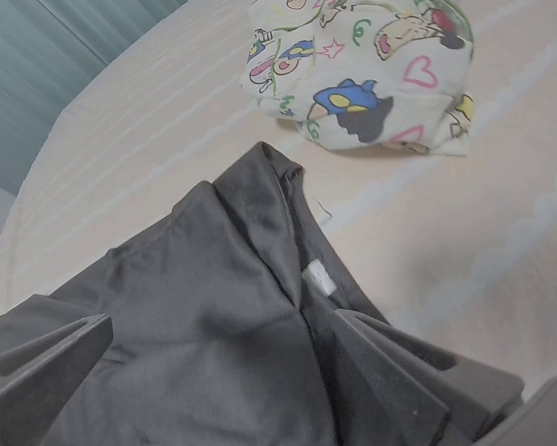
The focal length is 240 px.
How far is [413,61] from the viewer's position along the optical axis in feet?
0.378

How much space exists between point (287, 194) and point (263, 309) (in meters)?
0.078

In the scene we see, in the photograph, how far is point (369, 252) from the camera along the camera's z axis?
0.143m

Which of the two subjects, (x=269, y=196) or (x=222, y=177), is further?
(x=222, y=177)

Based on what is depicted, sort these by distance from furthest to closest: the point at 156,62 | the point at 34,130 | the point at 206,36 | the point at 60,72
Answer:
the point at 34,130 → the point at 60,72 → the point at 156,62 → the point at 206,36

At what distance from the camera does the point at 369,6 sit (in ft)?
0.474

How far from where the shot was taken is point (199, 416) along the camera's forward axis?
0.361 ft

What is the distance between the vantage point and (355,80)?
0.474 feet

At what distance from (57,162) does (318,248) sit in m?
0.741

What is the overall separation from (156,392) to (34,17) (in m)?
1.838

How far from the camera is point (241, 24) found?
34.9cm

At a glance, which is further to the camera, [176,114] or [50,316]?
[176,114]

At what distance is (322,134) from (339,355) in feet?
0.437

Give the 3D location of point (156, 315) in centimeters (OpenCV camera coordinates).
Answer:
(-8.4, 6.9, 15.3)

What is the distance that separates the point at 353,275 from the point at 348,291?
10mm

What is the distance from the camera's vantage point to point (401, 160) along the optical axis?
0.158 m

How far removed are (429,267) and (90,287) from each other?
28.5 cm

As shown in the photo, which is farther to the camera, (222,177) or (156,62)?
(156,62)

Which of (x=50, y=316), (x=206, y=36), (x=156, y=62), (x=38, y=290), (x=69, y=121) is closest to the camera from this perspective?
(x=50, y=316)

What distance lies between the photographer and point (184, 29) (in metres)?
0.509

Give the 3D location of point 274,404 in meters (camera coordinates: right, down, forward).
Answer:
(0.003, 0.089, 0.106)

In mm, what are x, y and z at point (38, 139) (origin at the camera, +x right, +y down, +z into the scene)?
(-1854, -634, 1205)

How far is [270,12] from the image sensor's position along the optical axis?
225 millimetres
